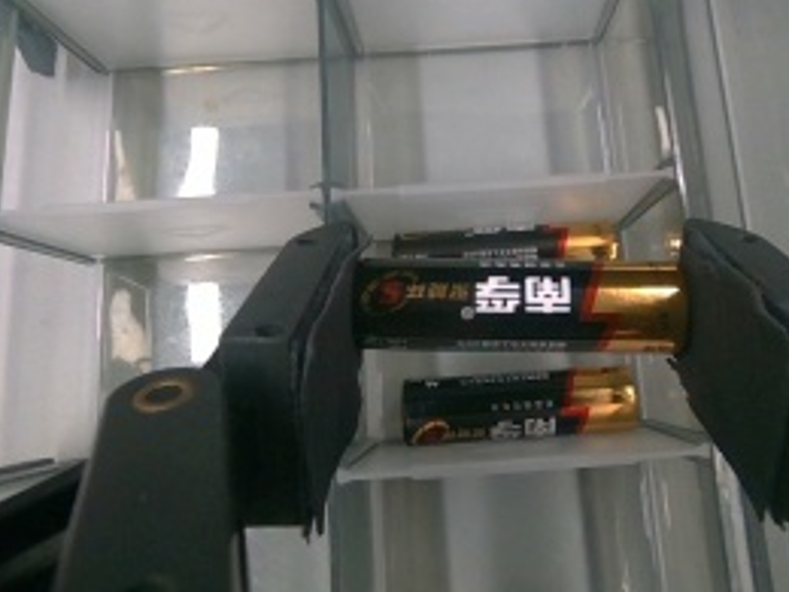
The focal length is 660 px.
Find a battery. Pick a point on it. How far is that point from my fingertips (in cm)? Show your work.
Where the fingertips would meet: pixel (515, 266), depth ~ 11.2 cm
Battery: pixel (447, 305), depth ~ 8.2 cm
Ahead = object depth - fingertip depth = 8.2 - 11.2 = -3.0 cm
Right of the fingertips ~ -1.1 cm
Down from the fingertips ~ 0.3 cm
Distance = sqrt(ahead**2 + right**2 + down**2) = sqrt((-3.0)**2 + (-1.1)**2 + 0.3**2) = 3.2 cm
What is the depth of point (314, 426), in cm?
7.0
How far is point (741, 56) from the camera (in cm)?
16.5
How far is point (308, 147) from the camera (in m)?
0.164
